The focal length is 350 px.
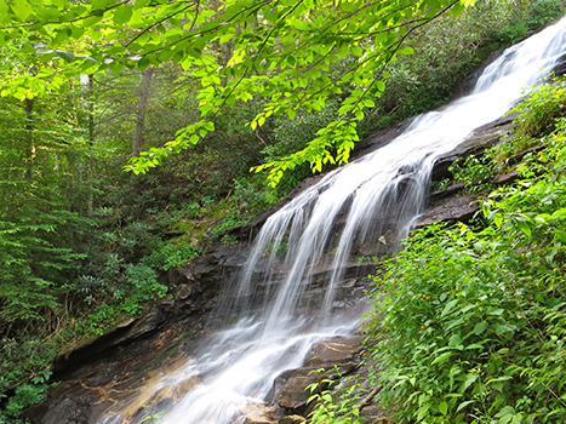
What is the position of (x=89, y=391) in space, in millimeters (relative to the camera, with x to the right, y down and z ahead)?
(-3246, 3043, 6208)

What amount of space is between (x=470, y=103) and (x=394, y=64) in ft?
7.69

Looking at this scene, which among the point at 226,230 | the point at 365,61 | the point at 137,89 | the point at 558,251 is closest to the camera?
the point at 365,61

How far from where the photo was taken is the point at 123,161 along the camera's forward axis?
1244 centimetres

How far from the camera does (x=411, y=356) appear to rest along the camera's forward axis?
2425 mm

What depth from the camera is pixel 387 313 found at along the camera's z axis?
2.84 metres

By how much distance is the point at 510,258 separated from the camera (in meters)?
2.39

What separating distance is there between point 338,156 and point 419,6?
115 centimetres

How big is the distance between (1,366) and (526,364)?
7699 mm

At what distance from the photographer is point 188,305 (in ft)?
26.2

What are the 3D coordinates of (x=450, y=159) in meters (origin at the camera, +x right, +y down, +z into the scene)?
(2.89, -0.91, 5.79)

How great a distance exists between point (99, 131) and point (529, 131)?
1237 centimetres

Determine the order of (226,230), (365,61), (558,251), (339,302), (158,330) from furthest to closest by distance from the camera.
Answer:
1. (226,230)
2. (158,330)
3. (339,302)
4. (558,251)
5. (365,61)

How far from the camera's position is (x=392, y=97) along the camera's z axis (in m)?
10.5

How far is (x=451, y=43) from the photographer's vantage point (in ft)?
33.6

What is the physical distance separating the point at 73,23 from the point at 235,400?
471 cm

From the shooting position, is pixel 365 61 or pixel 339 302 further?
pixel 339 302

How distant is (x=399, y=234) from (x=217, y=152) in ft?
26.9

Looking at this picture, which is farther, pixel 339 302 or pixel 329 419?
pixel 339 302

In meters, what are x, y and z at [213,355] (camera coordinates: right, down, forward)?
(-1.20, 2.54, 6.30)

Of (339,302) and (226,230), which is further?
(226,230)

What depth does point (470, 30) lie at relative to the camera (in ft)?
34.5

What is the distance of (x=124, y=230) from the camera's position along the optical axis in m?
9.83
